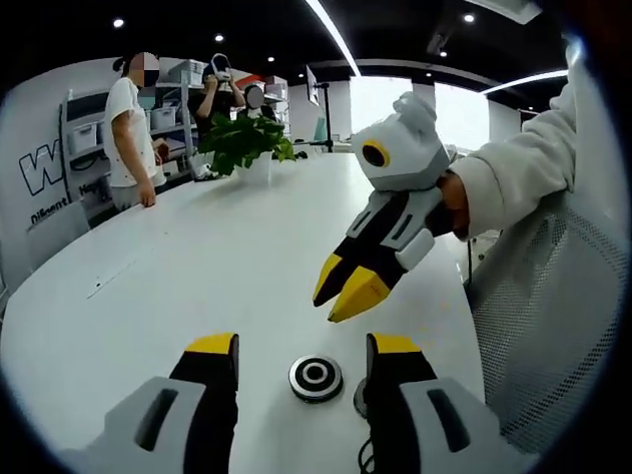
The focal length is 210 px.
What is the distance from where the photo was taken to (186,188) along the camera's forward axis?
34.21 inches

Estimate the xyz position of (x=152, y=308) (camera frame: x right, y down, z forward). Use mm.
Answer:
(-221, 96, 212)

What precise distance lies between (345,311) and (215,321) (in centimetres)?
15.2

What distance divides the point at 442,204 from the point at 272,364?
202 millimetres

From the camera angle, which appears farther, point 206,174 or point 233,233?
point 206,174

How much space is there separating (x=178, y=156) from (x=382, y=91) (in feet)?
15.593

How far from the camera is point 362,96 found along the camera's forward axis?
437.4 cm

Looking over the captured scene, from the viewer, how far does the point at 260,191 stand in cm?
68.8

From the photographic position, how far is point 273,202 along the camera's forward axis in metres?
0.567

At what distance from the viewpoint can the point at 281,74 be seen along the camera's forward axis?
13.081 feet

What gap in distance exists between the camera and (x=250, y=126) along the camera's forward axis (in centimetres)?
63.3

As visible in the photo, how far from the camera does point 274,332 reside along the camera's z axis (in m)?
0.198

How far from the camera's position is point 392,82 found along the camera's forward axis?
401.0 cm

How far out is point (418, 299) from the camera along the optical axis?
231 mm

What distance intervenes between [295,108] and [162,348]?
5.597 m

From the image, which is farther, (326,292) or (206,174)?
(206,174)

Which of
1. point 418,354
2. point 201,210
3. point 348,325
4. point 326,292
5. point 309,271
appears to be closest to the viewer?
point 418,354

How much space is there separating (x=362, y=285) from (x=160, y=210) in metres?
0.747

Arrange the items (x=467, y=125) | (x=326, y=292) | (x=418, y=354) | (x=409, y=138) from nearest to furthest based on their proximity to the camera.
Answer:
(x=418, y=354)
(x=409, y=138)
(x=326, y=292)
(x=467, y=125)

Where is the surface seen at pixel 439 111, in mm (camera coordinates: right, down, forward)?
(3137, -3172, 3990)

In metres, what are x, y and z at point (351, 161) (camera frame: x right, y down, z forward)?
(0.222, -0.473, 1.263)

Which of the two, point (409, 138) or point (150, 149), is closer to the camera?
point (409, 138)

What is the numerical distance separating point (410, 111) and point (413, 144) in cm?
3.0
